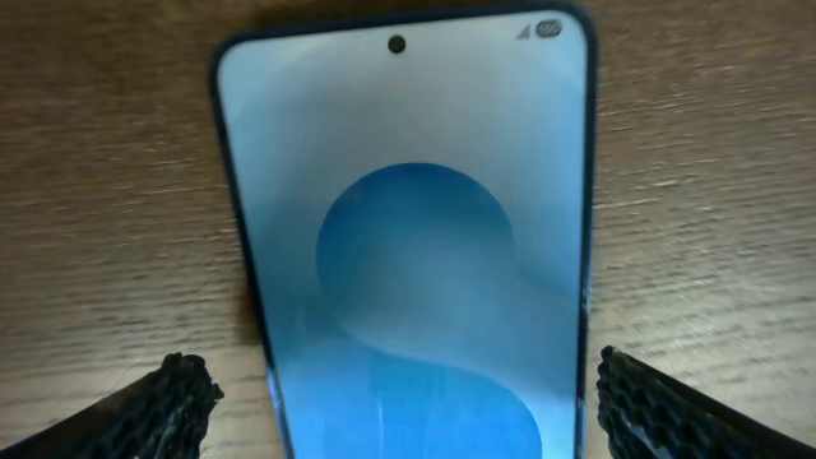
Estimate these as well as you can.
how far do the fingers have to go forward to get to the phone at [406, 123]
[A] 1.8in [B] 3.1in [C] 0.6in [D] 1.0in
C
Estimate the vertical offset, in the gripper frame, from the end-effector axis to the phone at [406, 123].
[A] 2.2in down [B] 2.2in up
B
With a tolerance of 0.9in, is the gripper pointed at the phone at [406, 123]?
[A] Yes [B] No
B
